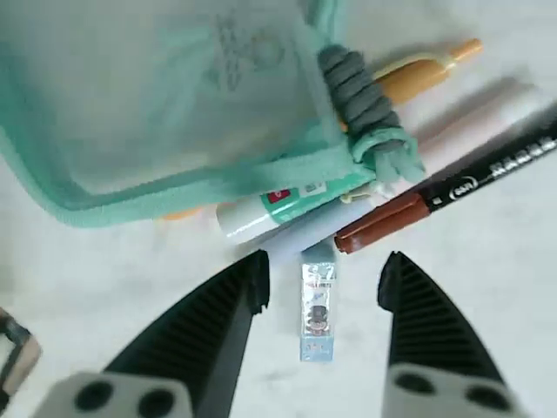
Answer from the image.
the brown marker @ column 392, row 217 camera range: 17 cm
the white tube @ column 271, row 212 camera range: 17 cm
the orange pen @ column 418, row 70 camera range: 15 cm
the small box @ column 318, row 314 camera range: 19 cm
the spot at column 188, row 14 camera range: 15 cm
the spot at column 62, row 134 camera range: 17 cm
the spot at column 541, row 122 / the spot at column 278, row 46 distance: 11 cm
